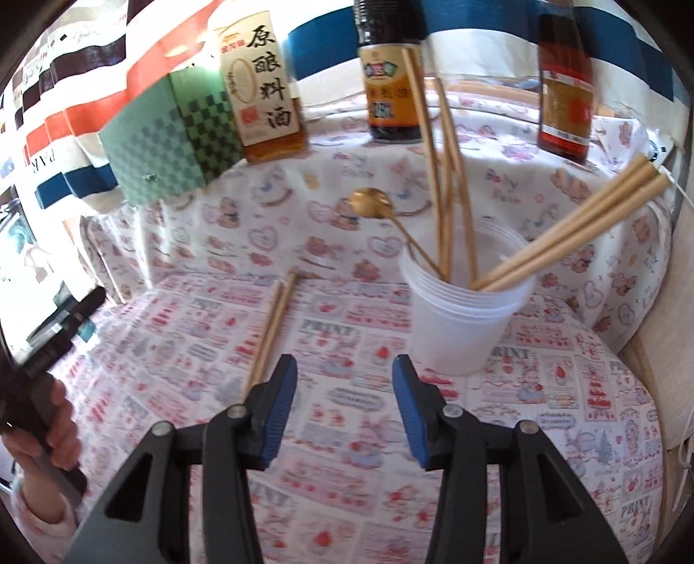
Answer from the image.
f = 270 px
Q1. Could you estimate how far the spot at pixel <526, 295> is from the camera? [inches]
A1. Somewhere near 5.3in.

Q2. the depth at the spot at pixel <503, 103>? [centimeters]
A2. Depth: 21.9cm.

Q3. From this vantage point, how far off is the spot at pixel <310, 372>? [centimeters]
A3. The camera is 22.5cm from the spot at pixel <310, 372>.

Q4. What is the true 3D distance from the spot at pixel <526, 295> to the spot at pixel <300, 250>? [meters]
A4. They're about 0.220m apart.

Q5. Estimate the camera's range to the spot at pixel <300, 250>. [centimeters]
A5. That's 28.0cm.

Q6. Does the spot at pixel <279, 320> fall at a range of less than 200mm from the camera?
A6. No

